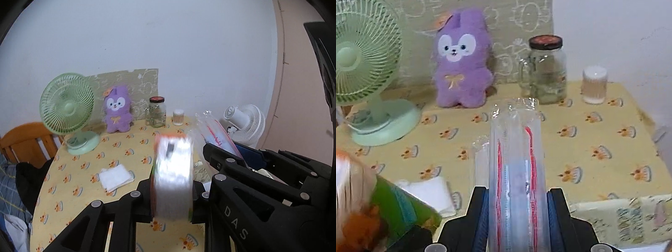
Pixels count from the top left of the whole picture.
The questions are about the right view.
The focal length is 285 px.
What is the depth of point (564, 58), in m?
0.59
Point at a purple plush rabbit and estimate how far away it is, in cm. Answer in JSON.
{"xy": [463, 68], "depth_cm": 60.5}
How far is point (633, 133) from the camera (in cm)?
51.9
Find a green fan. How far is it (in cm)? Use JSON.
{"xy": [347, 55], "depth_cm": 40.0}
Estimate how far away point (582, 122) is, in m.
0.56
